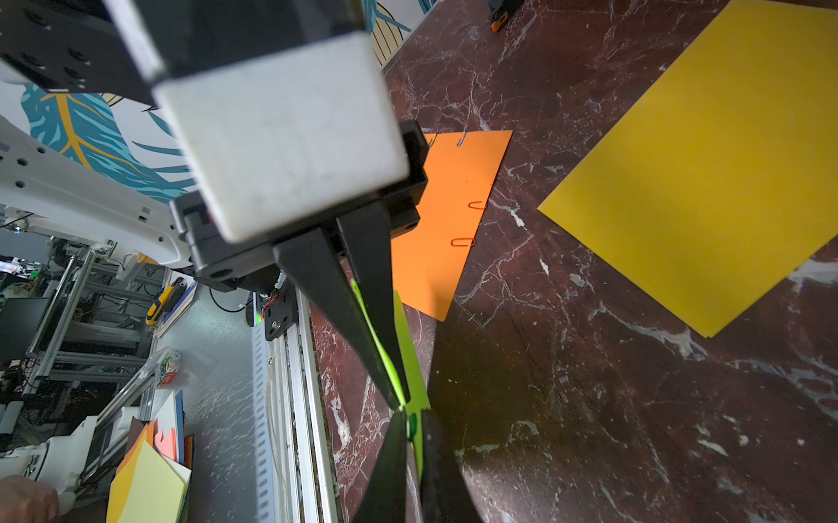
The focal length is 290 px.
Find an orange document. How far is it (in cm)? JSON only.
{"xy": [464, 155], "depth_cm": 35.6}
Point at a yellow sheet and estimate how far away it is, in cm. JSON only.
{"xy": [699, 198], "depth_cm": 21.2}
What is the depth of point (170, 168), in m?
0.633
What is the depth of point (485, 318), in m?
0.279
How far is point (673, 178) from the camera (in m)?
0.225
